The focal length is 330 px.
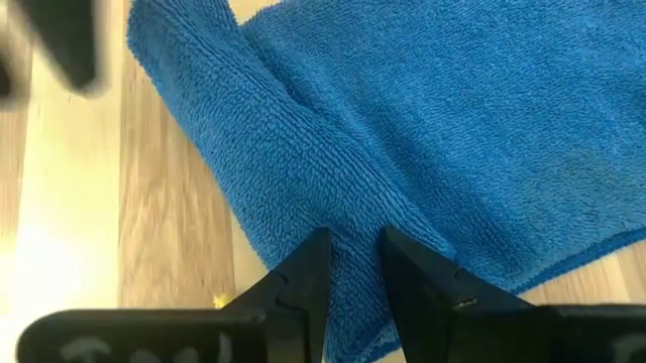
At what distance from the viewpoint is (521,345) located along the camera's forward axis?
4.1 cm

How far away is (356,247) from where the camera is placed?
4.02 inches

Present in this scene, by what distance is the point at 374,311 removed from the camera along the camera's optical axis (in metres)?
0.098

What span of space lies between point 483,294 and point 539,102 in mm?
99

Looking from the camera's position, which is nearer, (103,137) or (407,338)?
(407,338)

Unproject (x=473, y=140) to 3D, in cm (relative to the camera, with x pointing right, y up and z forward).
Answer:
(5.6, 1.6, 12.1)

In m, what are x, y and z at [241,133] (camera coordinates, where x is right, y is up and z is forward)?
(-0.028, 0.017, 0.112)

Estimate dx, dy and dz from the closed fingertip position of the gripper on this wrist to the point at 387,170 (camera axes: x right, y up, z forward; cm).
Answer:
(1.2, 2.3, 1.0)

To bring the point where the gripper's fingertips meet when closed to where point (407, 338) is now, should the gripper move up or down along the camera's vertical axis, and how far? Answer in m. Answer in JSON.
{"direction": "down", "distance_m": 0.021}

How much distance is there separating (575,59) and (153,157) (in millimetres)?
171

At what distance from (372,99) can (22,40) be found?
15.4 centimetres

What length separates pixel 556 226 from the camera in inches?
4.37

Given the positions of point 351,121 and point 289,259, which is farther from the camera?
point 351,121

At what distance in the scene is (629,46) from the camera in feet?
0.433

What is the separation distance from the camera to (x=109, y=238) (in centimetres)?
12.1

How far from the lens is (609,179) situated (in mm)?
116

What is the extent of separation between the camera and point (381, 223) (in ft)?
0.337

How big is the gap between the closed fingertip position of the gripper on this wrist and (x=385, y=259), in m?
0.014

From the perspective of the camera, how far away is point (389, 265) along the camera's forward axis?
3.69 inches

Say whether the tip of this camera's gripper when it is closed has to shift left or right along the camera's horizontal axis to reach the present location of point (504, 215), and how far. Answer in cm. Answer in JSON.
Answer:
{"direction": "right", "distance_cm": 5.2}

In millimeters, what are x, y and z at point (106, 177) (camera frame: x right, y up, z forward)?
(-84, 2, 126)

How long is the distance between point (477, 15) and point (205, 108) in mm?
115

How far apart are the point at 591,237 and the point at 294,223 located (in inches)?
3.96
